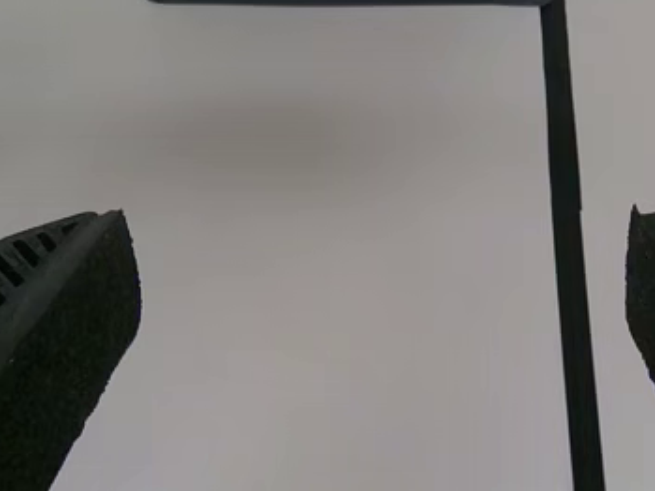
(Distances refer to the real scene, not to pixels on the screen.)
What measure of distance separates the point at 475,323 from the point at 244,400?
0.138 metres

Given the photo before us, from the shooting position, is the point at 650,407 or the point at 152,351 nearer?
the point at 650,407

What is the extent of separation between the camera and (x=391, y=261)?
0.452 metres

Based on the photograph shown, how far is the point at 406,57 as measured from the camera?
0.502 meters

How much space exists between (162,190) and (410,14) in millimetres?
210

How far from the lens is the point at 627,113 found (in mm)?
473

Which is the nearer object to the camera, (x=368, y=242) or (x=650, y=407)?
(x=650, y=407)

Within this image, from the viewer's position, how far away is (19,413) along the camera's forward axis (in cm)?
8.8

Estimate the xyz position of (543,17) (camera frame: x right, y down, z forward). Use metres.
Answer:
(0.155, -0.164, 0.505)

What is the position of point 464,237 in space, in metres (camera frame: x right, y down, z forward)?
(0.085, -0.005, 0.453)

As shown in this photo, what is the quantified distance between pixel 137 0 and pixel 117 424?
0.960 ft

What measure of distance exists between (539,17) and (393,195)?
0.579 feet

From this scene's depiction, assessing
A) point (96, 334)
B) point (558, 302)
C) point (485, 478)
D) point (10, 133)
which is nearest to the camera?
point (96, 334)

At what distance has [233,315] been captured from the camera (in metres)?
0.449

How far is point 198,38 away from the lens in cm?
52.1

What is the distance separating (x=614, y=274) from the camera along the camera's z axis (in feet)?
1.429

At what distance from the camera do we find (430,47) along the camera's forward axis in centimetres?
50.4

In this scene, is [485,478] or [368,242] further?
[368,242]

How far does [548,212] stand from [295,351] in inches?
6.98

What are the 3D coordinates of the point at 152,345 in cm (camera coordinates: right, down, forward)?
(-9.8, 5.7, 44.7)

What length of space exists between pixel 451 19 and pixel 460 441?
28.8cm

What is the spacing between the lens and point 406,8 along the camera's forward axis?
1.695 feet

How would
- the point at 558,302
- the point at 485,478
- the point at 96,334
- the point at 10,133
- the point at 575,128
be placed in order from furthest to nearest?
1. the point at 10,133
2. the point at 575,128
3. the point at 558,302
4. the point at 485,478
5. the point at 96,334
